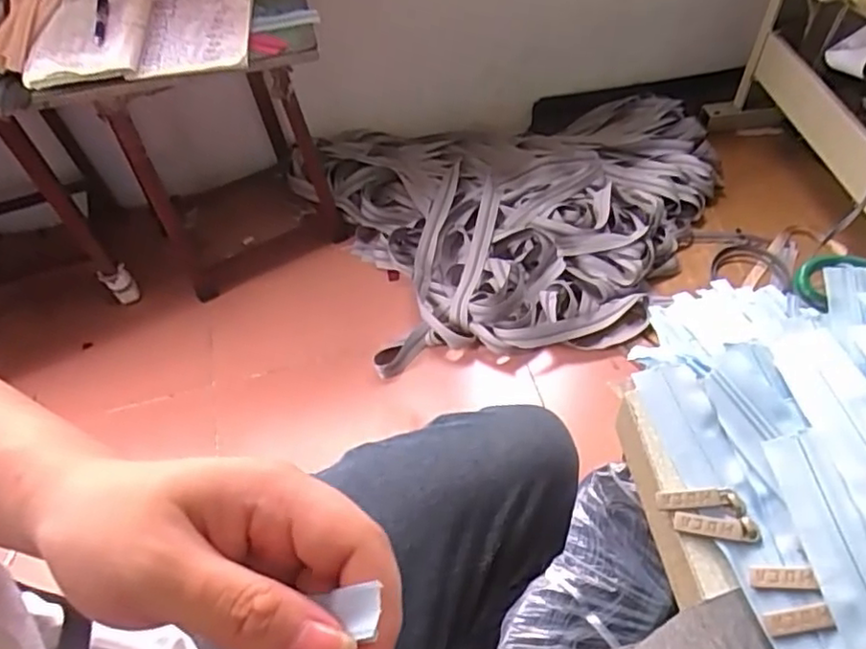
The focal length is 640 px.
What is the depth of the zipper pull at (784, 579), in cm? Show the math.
Edge pixels: (749, 580), (817, 580)
Real size ≈ 3.0 cm
Apparent size = 817 - 749 = 68 px
Depth = focal length × real size / apparent size = 640 × 3.0 / 68 = 28.2 cm
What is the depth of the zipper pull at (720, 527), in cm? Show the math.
Edge pixels: (672, 524), (758, 531)
Real size ≈ 4.1 cm
Apparent size = √((758 - 672)² + (531 - 524)²) = 86 px
Depth = focal length × real size / apparent size = 640 × 4.1 / 86 = 30.5 cm
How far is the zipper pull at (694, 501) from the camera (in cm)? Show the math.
Edge pixels: (656, 499), (744, 503)
Real size ≈ 4.3 cm
Apparent size = √((744 - 656)² + (503 - 499)²) = 88 px
Depth = focal length × real size / apparent size = 640 × 4.3 / 88 = 31.3 cm
